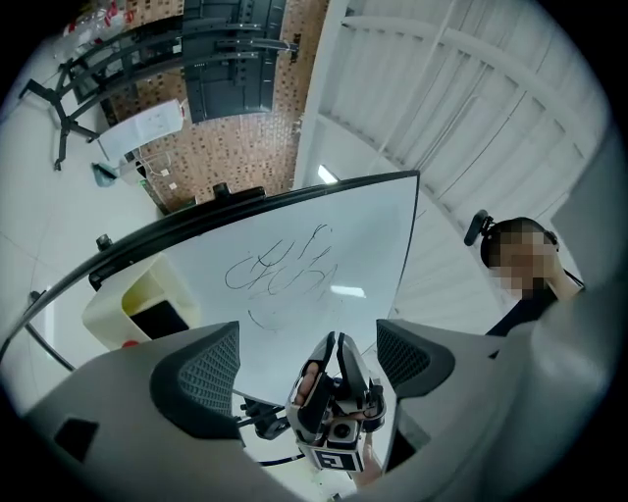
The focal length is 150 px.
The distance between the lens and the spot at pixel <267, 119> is 1.61 m.
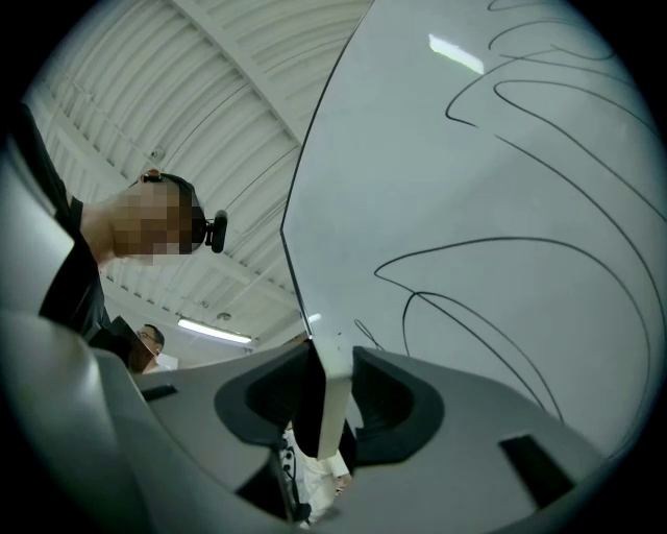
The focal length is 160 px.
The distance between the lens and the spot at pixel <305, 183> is 0.34 m.
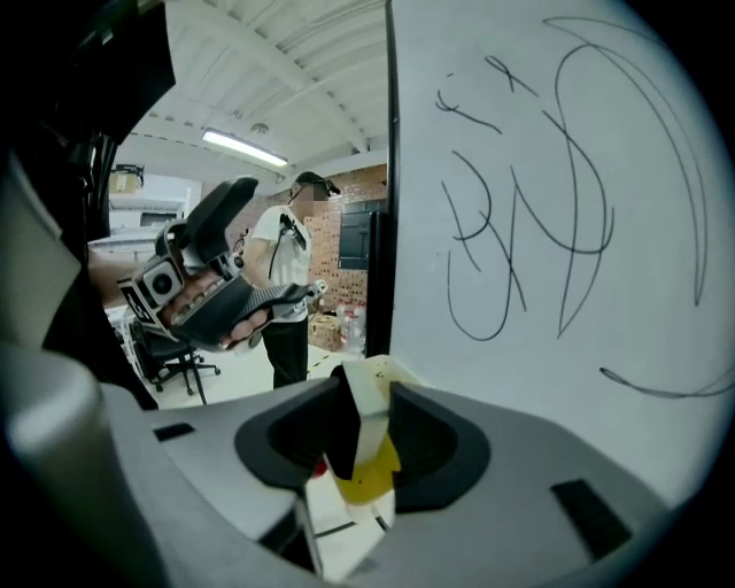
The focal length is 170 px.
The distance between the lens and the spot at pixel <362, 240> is 1.74 m.
